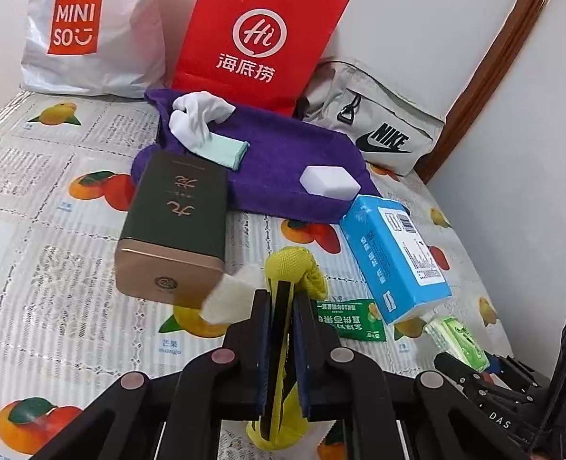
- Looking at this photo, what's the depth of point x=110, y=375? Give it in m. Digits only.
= 0.162
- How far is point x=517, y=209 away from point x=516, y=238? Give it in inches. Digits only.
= 2.9
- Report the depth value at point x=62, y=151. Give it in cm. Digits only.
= 26.5
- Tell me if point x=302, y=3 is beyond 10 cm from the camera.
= yes
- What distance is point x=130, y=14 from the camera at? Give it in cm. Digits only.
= 25.9
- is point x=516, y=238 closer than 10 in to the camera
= no
